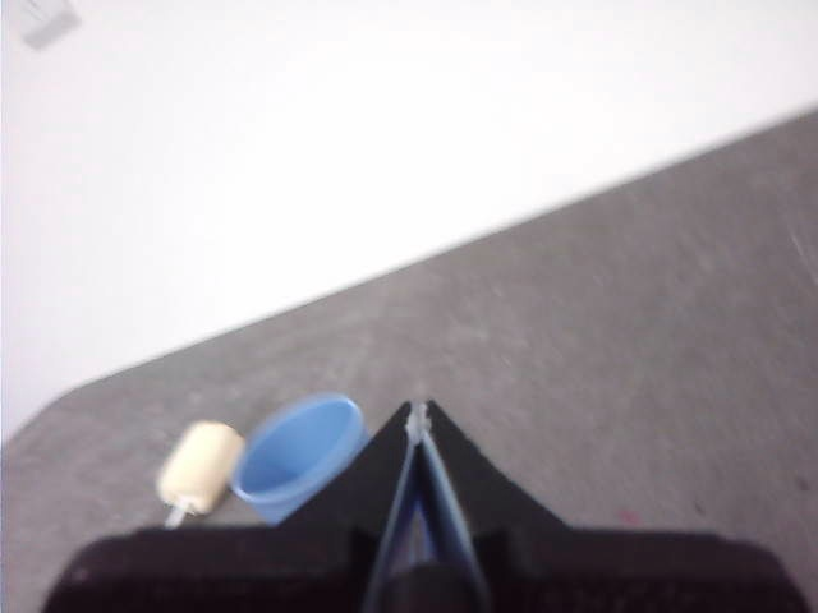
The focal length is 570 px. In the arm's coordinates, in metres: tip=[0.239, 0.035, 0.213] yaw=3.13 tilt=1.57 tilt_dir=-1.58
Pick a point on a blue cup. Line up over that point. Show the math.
Blue cup: at (311, 441)
Going straight down, the gripper lands: below the picture
Offset right in the picture ≈ -0.115 m
Offset up in the picture ≈ 0.199 m
Picture right, in the arm's axes = (cos(yaw), sin(yaw)) = (cos(3.13), sin(3.13)) = (-1.000, 0.012)
Picture up, in the arm's axes = (-sin(yaw), cos(yaw)) = (-0.012, -1.000)
Move = offset right × picture right + offset up × picture up = -0.115 × (-1.000, 0.012) + 0.199 × (-0.012, -1.000) = (0.113, -0.200) m
New position = tip + move = (0.239, 0.035) + (0.113, -0.200) = (0.352, -0.165) m
Length of the move = √(0.113² + (-0.200)²) = 0.230 m
Lined up already (within 0.02 m)? 0.230 ≥ 0.02, so no
